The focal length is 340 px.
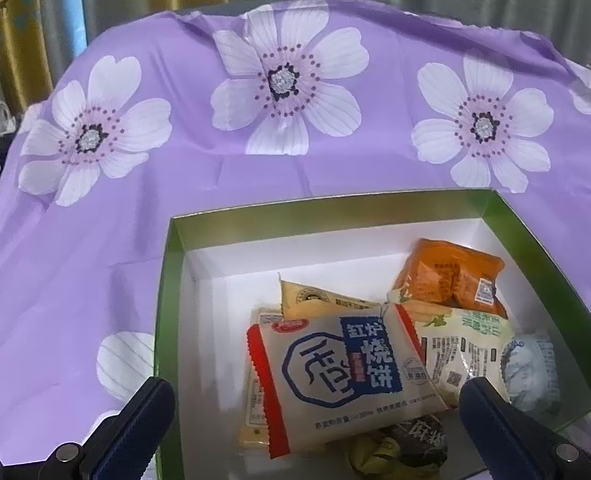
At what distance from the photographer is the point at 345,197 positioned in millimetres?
248

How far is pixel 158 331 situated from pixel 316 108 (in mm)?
375

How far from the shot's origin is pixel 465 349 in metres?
0.172

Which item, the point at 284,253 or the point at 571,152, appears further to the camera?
the point at 571,152

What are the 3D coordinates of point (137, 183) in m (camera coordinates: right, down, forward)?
(-0.185, -0.070, 0.369)

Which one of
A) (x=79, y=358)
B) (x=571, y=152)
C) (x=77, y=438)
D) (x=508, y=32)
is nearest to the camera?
(x=77, y=438)

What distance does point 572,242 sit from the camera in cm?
31.1

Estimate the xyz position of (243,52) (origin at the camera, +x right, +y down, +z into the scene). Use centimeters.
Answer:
(-6.9, -24.2, 38.8)

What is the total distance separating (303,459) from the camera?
0.174m

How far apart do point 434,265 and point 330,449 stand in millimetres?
150

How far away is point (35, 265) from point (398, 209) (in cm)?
36.0

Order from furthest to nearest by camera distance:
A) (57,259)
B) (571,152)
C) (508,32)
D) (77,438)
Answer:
(571,152), (508,32), (57,259), (77,438)

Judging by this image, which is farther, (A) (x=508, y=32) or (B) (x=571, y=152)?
(B) (x=571, y=152)

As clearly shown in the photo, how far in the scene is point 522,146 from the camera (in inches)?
16.86

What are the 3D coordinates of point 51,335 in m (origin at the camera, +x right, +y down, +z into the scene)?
(-0.209, 0.073, 0.229)

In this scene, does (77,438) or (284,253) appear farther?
(284,253)

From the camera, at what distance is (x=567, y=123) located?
39.5cm

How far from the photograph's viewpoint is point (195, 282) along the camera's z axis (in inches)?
10.75

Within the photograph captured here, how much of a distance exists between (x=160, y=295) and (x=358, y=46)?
0.408 m

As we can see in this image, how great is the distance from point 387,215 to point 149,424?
0.228m

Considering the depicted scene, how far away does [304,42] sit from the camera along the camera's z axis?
40.8 centimetres

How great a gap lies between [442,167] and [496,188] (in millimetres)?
79

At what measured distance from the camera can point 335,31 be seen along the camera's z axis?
0.405 meters
